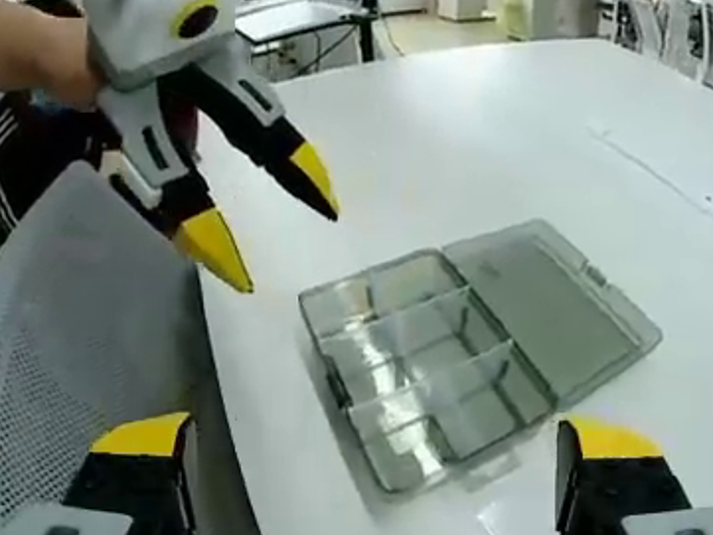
From where the picture was taken, point <376, 334> is about 0.281 m away.
From where the picture was taken, point <74, 431> is about 0.199 m away.
From where the picture was taken, point <471, 34> is about 3.693 m away.
From where the picture was taken, point <265, 314> is about 0.356 m away.
From where the picture was taken, point <532, 190> is about 0.448 m away.
